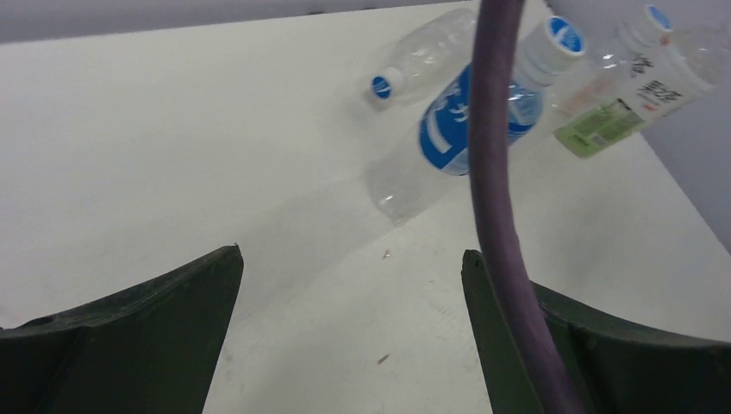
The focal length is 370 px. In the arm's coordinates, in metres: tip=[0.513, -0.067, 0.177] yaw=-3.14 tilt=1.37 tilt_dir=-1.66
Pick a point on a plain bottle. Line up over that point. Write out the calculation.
Plain bottle: at (427, 56)
Going straight down, the gripper lands at: (265, 320)
Gap right in the picture ≈ 0.148 m
Gap up in the picture ≈ 0.321 m
Picture right, in the arm's axes = (cos(yaw), sin(yaw)) = (cos(-3.14), sin(-3.14)) = (-1.000, -0.002)
Picture up, in the arm's axes = (-sin(yaw), cos(yaw)) = (0.002, -1.000)
Move = gap right · picture right + gap up · picture up = 0.148 · (-1.000, -0.002) + 0.321 · (0.002, -1.000) = (-0.147, -0.321) m
Target = tip + move = (0.513, -0.067) + (-0.147, -0.321) = (0.366, -0.388) m
Length of the move = √((-0.147)² + (-0.321)²) = 0.353 m
Lined up before the move (within 0.02 m)? 0.353 ≥ 0.02, so no
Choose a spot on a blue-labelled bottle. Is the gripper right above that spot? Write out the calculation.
Blue-labelled bottle: at (457, 129)
Going straight down, the gripper lands at: (265, 320)
Gap right in the picture ≈ 0.086 m
Gap up in the picture ≈ 0.111 m
Picture right, in the arm's axes = (cos(yaw), sin(yaw)) = (cos(-3.14), sin(-3.14)) = (-1.000, -0.002)
Picture up, in the arm's axes = (-sin(yaw), cos(yaw)) = (0.002, -1.000)
Move = gap right · picture right + gap up · picture up = 0.086 · (-1.000, -0.002) + 0.111 · (0.002, -1.000) = (-0.086, -0.111) m
Target = tip + move = (0.513, -0.067) + (-0.086, -0.111) = (0.427, -0.178) m
Length of the move = √((-0.086)² + (-0.111)²) = 0.140 m
Lined up (within 0.02 m)? 0.140 ≥ 0.02, so no
